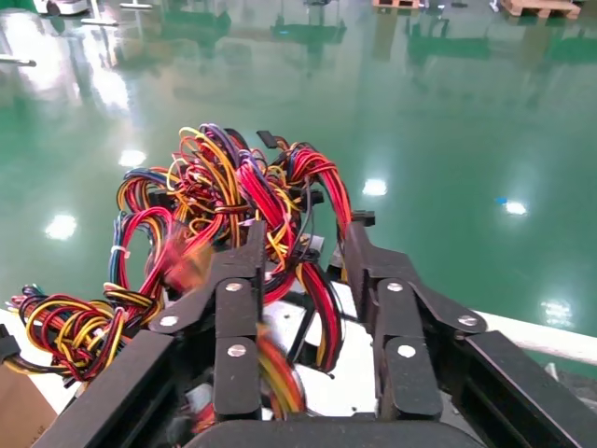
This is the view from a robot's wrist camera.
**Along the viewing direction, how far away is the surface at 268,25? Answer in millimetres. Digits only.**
4995

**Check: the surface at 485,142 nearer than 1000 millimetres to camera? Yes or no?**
No.

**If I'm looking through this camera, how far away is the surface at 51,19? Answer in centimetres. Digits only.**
511.8

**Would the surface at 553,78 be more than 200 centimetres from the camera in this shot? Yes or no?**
Yes.

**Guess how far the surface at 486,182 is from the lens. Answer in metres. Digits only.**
2.392

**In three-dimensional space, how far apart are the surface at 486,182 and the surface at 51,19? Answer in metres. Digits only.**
5.622

